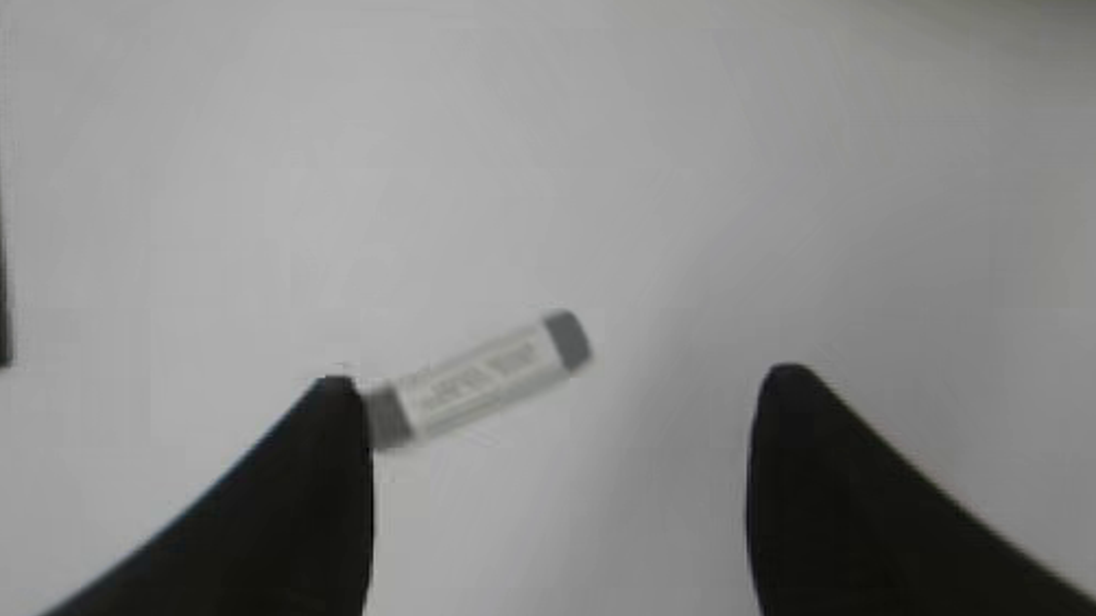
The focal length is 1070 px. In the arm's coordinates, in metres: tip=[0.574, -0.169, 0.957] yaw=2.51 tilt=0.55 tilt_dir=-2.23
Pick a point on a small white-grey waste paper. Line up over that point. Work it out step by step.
Small white-grey waste paper: at (431, 403)
Going straight down, the gripper lands at: (541, 403)
Error right in the image ≈ -0.029 m
Error up in the image ≈ 0.001 m
Image right, in the arm's axes = (cos(yaw), sin(yaw)) = (cos(2.51), sin(2.51)) = (-0.807, 0.590)
Image up, in the arm's axes = (-sin(yaw), cos(yaw)) = (-0.590, -0.807)
Move = error right × image right + error up × image up = -0.029 × (-0.807, 0.590) + 0.001 × (-0.590, -0.807) = (0.023, -0.018) m
Target = tip + move = (0.574, -0.169) + (0.023, -0.018) = (0.597, -0.187) m
Distance to move = √(0.023² + (-0.018)²) = 0.029 m
Lined up before the move (within 0.02 m)? 0.029 ≥ 0.02, so no
